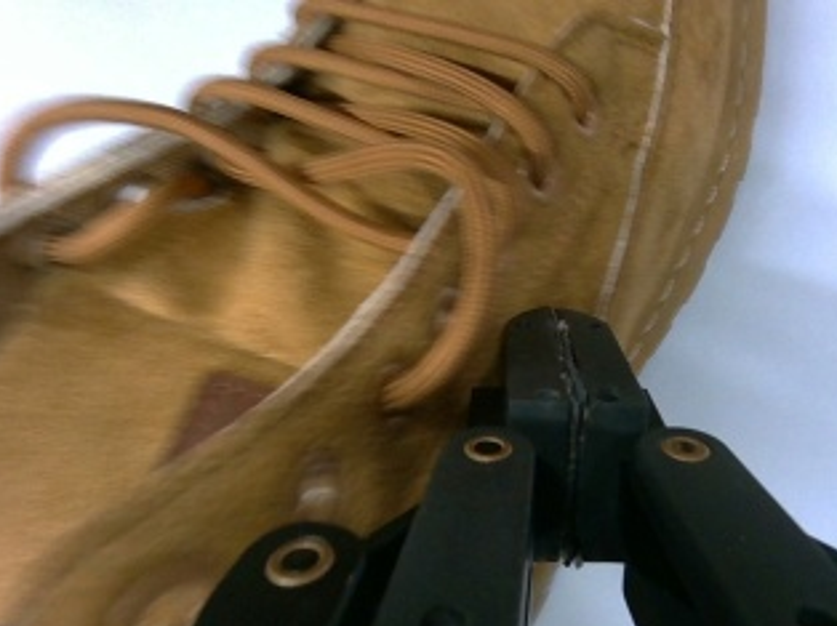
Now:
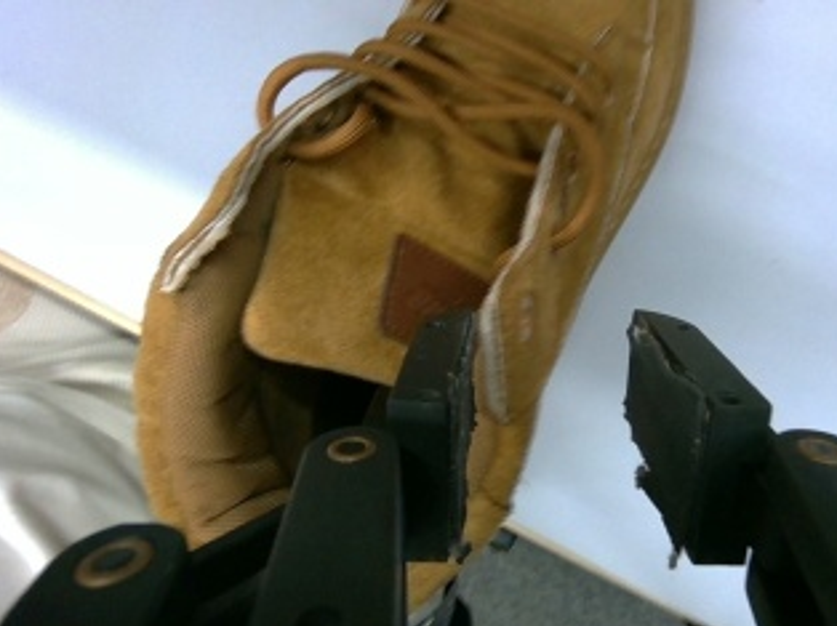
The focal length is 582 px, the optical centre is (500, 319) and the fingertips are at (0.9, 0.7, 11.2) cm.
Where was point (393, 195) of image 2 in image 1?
[225, 308]
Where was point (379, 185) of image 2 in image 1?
[210, 292]
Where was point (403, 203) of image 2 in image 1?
[239, 319]
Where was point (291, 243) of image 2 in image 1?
out of view
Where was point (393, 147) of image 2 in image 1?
[244, 232]
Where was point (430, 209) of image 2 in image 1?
[284, 325]
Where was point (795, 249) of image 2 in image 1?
out of view
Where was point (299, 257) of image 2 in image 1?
out of view
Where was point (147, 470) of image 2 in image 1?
out of view
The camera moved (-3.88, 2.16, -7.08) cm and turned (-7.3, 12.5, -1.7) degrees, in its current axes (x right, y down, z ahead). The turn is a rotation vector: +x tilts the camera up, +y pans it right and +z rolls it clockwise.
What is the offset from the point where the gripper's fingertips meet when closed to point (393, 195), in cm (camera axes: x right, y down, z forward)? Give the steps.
In image 1: (225, 308)
Lens distortion: small
Corrected for the turn = (225, 308) rotated by (7.3, -12.5, 1.7) degrees = (45, 214)
Parallax in x = 45 - 393 = -348 px
Pixels from centre = 45 - 500 = -455 px
Depth = (focal length × move right - pixels from centre × move ahead) / parallax = (582 × (-3.88) - (-455) × (-7.08)) / (-348) = (-2258.16 - 3221.4) / (-348) = -5479.56 / (-348) = 15.7 cm
Right of the camera = (x - centre x) × depth / focal length = (393 - 500) × 15.7 / 582 = -2.9 cm
Down from the camera = (y - centre y) × depth / focal length = (195 - 319) × 15.7 / 582 = -3.3 cm
Offset = (right, down, depth) - fingertips = (-2.9, -3.3, 15.7) - (0.9, 0.7, 11.2) = (-3.8, -4.0, 4.5) cm
Would closing now pinch that exact spot? no
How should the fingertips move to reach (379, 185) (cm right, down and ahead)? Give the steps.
In image 1: (210, 292)
Lens distortion: small
Corrected for the turn = (210, 292) rotated by (7.3, -12.5, 1.7) degrees = (24, 194)
Parallax in x = 24 - 379 = -355 px
Pixels from centre = 24 - 500 = -476 px
Depth = (focal length × move right - pixels from centre × move ahead) / parallax = (582 × (-3.88) - (-476) × (-7.08)) / (-355) = (-2258.16 - 3370.08) / (-355) = -5628.24 / (-355) = 15.9 cm
Right of the camera = (x - centre x) × depth / focal length = (379 - 500) × 15.9 / 582 = -3.3 cm
Down from the camera = (y - centre y) × depth / focal length = (185 - 319) × 15.9 / 582 = -3.7 cm
Offset = (right, down, depth) - fingertips = (-3.3, -3.7, 15.9) - (0.9, 0.7, 11.2) = (-4.2, -4.4, 4.7) cm
Would closing now pinch that exact spot? no
